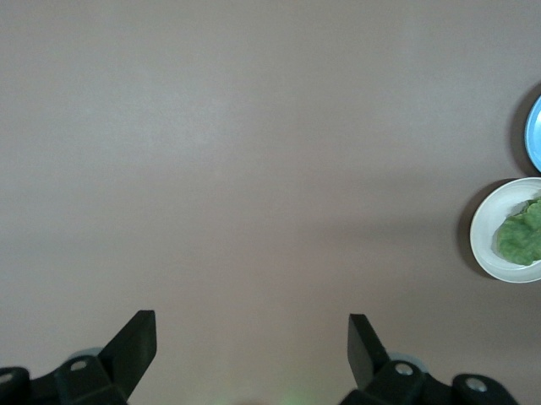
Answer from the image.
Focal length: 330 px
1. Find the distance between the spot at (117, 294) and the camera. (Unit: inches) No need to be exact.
about 26 in
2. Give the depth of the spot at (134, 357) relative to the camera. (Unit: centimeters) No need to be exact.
about 13 cm
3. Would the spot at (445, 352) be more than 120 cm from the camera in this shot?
no
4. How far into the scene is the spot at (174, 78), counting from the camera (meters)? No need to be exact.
about 0.58 m
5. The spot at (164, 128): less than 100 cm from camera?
yes
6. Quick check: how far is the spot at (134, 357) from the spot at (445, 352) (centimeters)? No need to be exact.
about 71 cm
